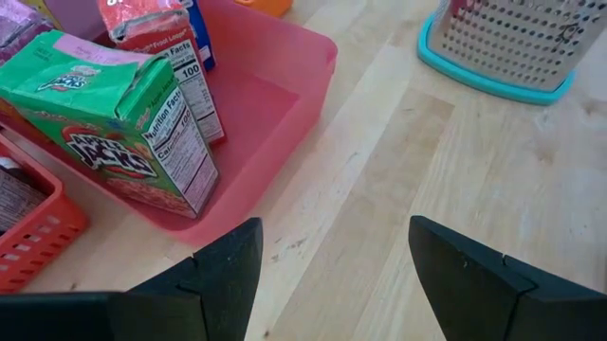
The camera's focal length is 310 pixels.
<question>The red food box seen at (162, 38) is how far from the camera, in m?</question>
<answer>About 0.166 meters.</answer>
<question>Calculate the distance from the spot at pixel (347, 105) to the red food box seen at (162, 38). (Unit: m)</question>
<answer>Roughly 0.174 meters in a straight line.</answer>
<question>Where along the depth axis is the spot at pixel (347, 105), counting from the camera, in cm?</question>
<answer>Its depth is about 29.3 centimeters.</answer>
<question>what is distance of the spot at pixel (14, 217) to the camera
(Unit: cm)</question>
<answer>19.7 centimeters.</answer>
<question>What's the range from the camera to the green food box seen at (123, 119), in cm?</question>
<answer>Its depth is about 13.2 centimeters.</answer>
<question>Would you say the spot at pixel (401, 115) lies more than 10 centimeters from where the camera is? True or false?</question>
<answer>true</answer>
